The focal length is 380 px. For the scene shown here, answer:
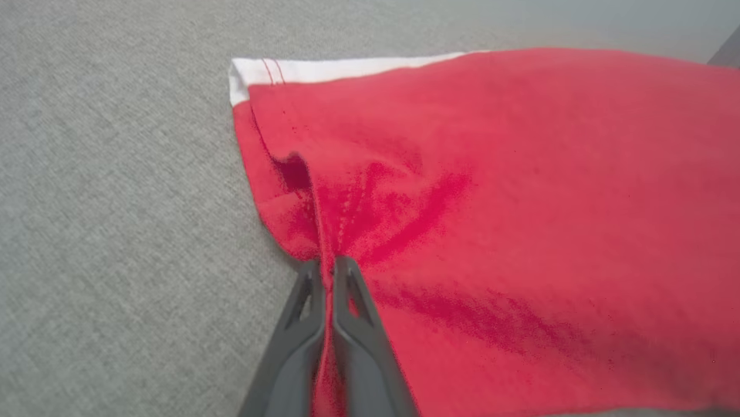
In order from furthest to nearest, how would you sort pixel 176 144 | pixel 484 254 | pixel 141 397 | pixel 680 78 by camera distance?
1. pixel 680 78
2. pixel 176 144
3. pixel 484 254
4. pixel 141 397

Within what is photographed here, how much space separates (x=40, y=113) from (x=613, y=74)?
0.711 ft

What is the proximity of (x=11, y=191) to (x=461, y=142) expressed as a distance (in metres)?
0.151

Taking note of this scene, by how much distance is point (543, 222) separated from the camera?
0.120 m

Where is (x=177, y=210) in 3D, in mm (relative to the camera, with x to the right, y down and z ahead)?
(-61, 0, 115)

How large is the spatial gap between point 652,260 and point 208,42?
185mm

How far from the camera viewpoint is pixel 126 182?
119mm

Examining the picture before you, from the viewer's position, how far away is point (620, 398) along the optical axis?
99 millimetres

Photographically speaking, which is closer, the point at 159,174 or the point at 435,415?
the point at 435,415

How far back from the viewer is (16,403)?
0.080 meters

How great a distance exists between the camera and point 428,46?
19.4 cm

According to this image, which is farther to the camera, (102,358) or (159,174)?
(159,174)

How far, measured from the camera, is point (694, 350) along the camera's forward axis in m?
0.099

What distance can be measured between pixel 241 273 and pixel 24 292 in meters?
0.062

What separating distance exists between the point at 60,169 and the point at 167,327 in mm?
73

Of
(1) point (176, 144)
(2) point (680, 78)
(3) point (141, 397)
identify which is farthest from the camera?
(2) point (680, 78)

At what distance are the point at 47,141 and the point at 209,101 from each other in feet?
0.196

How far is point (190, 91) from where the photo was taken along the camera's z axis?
149 millimetres

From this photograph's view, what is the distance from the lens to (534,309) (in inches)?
3.96

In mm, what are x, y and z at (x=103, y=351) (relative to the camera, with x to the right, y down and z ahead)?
(-69, 37, 89)

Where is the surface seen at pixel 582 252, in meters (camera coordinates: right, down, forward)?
(0.059, 0.013, 0.113)

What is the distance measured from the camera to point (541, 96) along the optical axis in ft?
0.485

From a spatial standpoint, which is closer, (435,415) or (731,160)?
(435,415)
